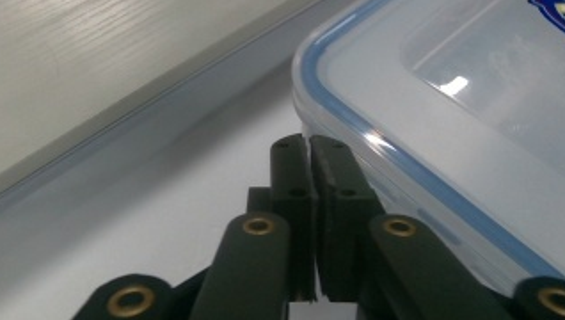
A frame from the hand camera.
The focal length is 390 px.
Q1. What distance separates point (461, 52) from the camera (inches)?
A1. Roughly 7.8 in.

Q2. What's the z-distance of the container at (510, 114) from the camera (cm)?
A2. Roughly 18.2 cm.

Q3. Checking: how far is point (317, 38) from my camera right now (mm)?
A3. Roughly 199 mm.

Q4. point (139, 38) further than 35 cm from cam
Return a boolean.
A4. False

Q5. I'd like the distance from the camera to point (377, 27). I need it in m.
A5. Roughly 0.204 m.

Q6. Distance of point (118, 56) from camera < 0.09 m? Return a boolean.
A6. False

